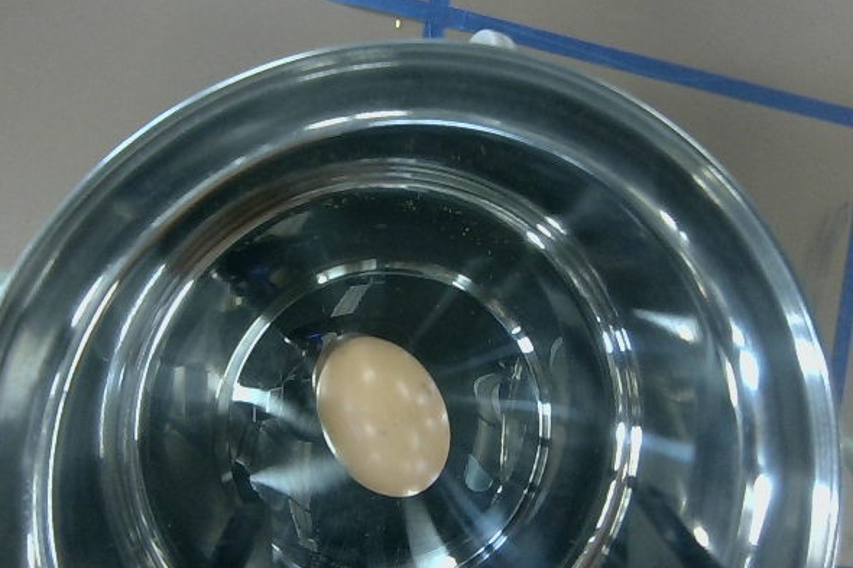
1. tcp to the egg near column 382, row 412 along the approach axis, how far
0.070 metres
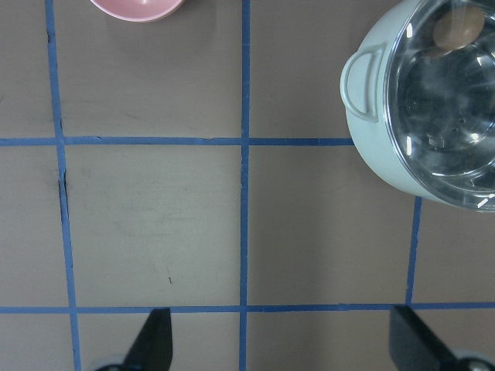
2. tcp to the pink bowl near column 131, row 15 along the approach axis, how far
0.265 metres
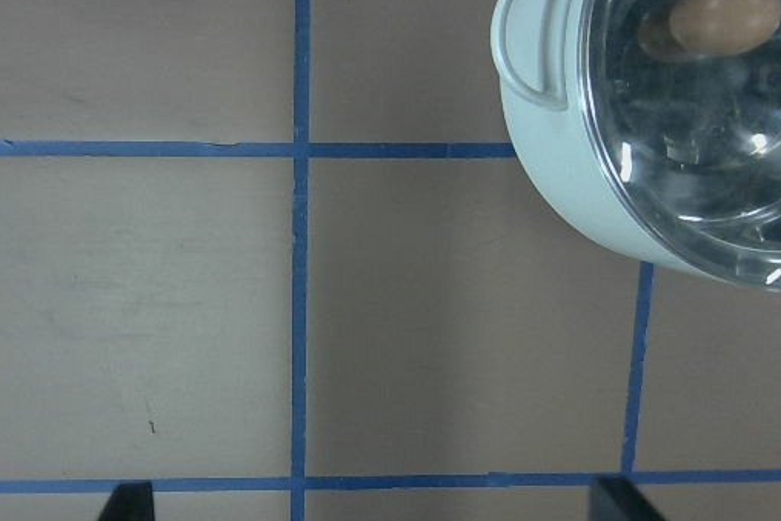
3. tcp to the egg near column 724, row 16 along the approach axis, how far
0.239 metres
